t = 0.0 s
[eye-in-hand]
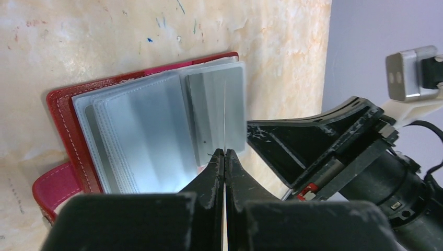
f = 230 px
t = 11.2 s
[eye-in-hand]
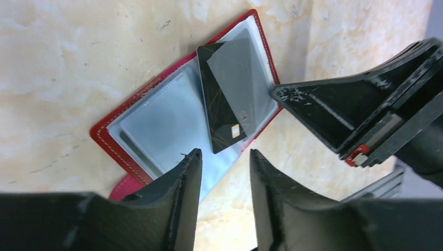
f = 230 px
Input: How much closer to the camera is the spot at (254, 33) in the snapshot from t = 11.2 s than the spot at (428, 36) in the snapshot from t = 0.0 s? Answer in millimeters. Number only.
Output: 203
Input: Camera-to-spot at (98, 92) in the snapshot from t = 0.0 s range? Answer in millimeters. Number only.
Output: 133
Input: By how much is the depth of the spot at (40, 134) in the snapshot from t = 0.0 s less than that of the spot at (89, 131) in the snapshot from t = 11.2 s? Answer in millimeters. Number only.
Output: 22
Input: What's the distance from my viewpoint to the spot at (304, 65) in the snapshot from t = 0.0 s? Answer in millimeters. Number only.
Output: 376
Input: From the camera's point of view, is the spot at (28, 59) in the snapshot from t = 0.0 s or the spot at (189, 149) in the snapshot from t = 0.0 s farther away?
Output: spot at (189, 149) in the snapshot from t = 0.0 s
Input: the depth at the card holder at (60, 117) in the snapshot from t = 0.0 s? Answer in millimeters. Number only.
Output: 121
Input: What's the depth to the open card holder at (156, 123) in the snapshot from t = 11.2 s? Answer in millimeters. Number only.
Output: 157
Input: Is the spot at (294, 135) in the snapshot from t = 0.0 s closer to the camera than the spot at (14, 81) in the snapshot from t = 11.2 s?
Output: Nope.
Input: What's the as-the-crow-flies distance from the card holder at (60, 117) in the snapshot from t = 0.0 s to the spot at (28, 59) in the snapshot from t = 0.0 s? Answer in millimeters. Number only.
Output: 31
